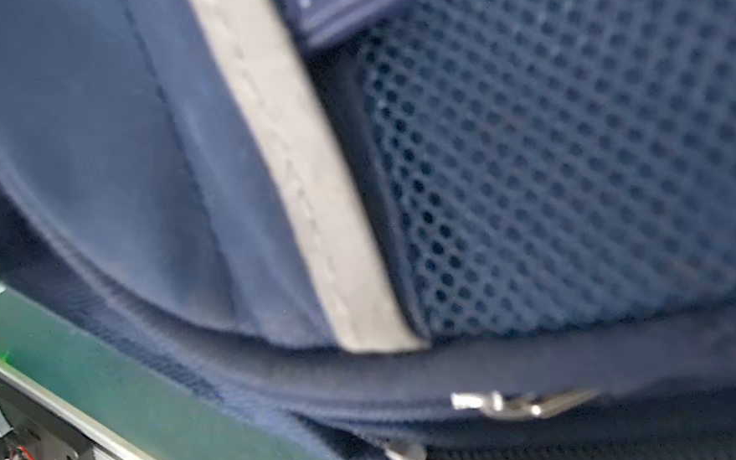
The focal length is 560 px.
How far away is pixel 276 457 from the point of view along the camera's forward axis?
0.932 feet

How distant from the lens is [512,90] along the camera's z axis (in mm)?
54

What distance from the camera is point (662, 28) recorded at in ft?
0.158

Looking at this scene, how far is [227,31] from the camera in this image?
57 millimetres

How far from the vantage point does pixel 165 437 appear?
0.338m

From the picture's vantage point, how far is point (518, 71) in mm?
53
